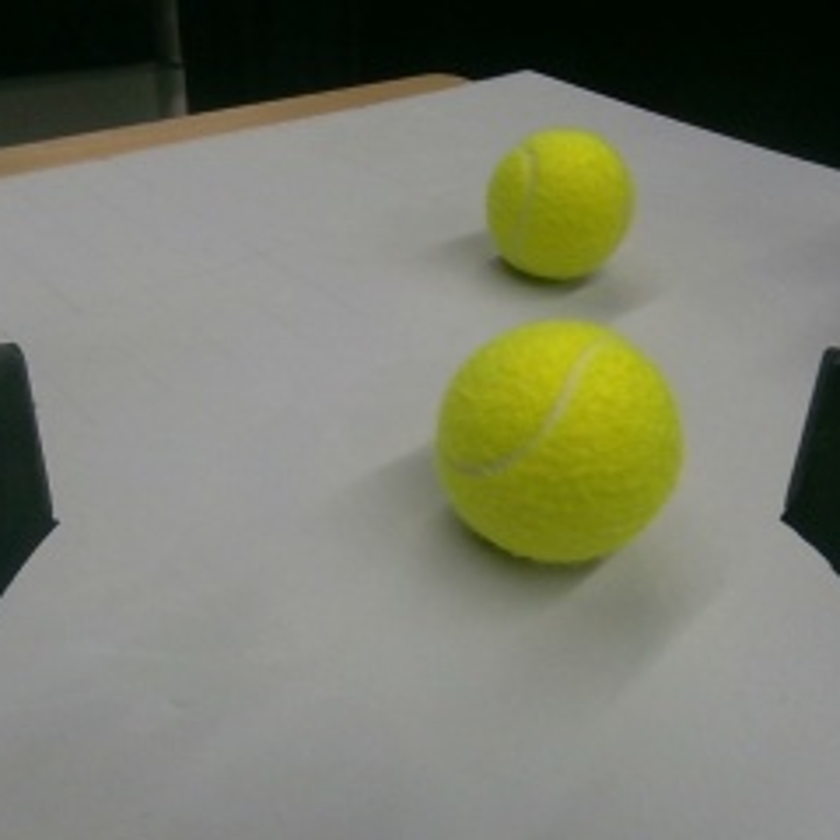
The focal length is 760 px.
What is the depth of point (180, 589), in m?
0.20
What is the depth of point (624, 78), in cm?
86.9
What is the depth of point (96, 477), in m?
0.23
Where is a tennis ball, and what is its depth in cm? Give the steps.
Location: (558, 418)
Endpoints: (471, 527), (642, 356)
Apparent span = sqrt((642 - 471)^2 + (527 - 356)^2) = 242 px
Physical span: about 6.4 cm
Depth = focal length * physical span / apparent span = 760 * 6.4 / 242 = 20.1 cm
